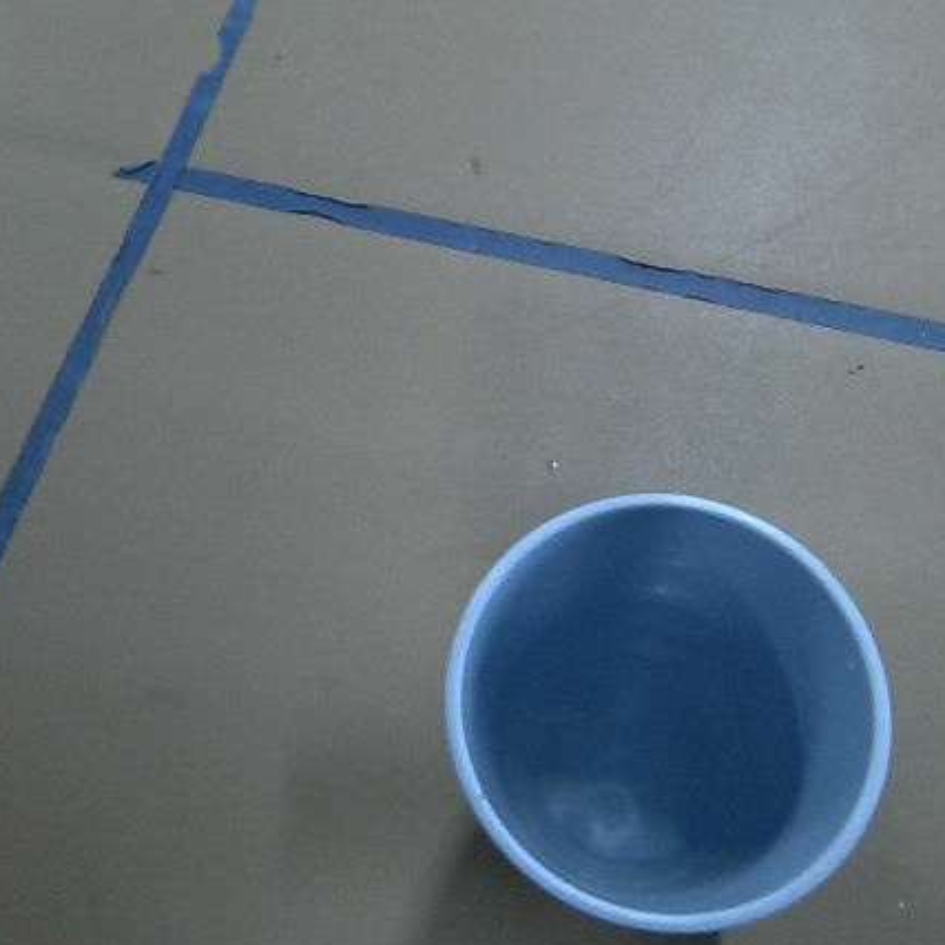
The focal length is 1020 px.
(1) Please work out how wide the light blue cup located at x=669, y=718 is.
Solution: About 8cm across.
